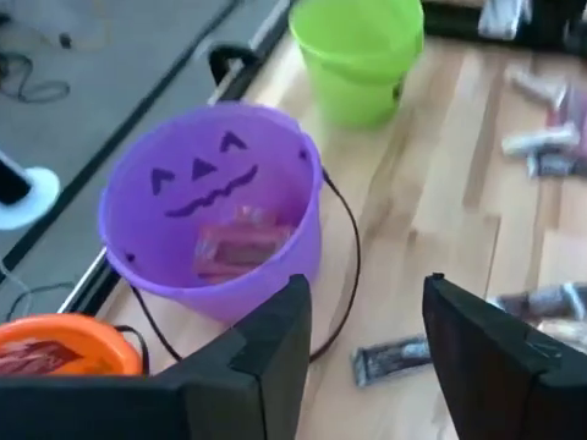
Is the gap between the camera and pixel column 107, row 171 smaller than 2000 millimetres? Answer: yes
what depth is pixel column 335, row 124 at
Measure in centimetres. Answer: approx. 51 centimetres
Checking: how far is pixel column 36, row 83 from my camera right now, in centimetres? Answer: approx. 216 centimetres
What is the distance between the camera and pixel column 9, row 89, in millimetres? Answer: approx. 2167 millimetres
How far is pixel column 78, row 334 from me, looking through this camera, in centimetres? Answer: approx. 27 centimetres
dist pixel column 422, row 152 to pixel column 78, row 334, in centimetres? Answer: approx. 38 centimetres
